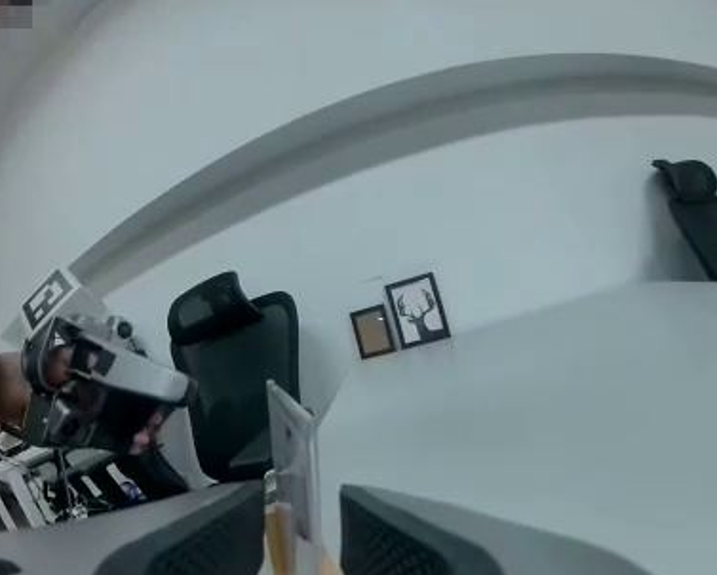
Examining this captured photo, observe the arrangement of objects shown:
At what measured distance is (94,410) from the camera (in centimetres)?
16.8

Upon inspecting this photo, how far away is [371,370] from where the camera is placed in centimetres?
69.0

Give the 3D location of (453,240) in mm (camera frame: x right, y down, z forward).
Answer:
(276, -139, 849)

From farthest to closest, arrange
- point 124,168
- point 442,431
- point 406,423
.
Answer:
point 124,168, point 406,423, point 442,431

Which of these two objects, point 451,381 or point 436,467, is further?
point 451,381

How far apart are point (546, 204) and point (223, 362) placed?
3.568ft

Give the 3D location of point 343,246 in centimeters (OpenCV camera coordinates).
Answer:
(-4.5, -12.4, 88.0)

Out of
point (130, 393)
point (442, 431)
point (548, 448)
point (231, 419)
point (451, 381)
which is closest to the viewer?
point (130, 393)

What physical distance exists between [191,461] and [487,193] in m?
1.44

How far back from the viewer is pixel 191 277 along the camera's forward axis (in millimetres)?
927

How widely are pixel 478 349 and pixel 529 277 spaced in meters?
0.37

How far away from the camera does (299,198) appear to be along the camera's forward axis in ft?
2.93

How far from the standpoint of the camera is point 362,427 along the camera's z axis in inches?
14.73

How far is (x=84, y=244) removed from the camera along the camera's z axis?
2.738ft

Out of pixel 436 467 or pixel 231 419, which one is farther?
pixel 231 419

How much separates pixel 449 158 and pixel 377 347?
601mm

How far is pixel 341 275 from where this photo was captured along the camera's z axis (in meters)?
0.88

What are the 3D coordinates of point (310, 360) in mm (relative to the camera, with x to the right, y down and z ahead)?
(-149, 231, 881)

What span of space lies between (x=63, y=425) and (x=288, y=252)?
787 mm

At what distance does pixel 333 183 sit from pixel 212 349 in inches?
25.04

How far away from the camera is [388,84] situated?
0.73 meters

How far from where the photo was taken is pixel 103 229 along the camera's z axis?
823 mm

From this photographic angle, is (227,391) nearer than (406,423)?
No
